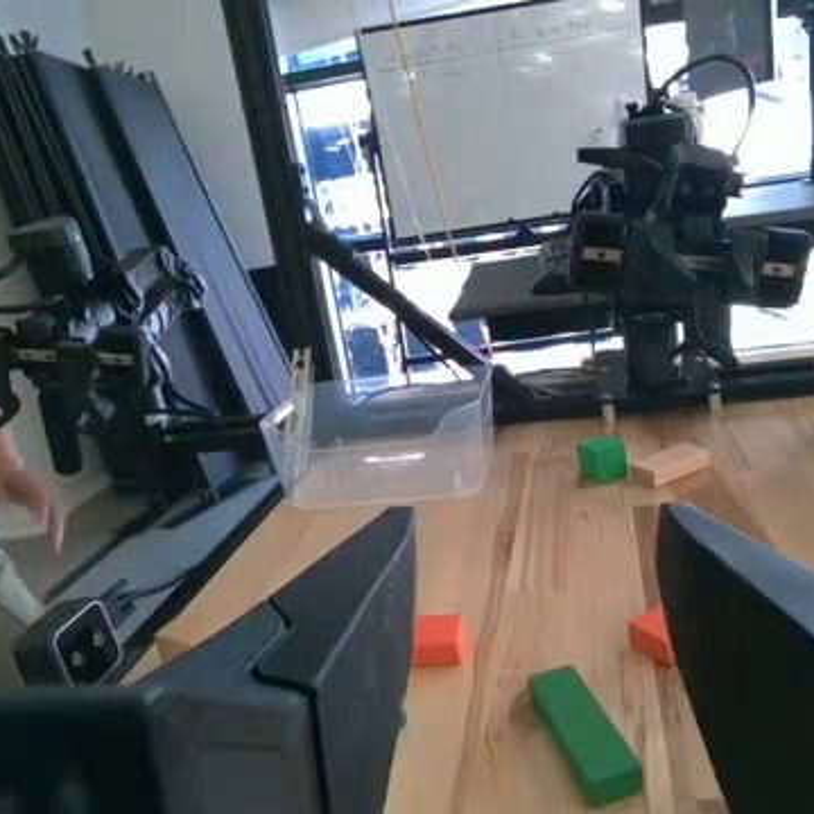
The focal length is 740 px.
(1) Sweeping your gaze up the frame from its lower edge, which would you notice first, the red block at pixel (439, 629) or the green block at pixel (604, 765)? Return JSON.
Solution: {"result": "the green block"}
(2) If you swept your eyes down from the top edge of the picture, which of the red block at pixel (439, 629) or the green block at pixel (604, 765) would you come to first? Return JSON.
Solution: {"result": "the red block"}
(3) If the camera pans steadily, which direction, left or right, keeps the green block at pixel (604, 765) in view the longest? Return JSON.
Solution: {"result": "right"}
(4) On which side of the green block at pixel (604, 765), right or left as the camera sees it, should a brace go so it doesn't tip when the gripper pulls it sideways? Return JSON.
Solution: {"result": "left"}
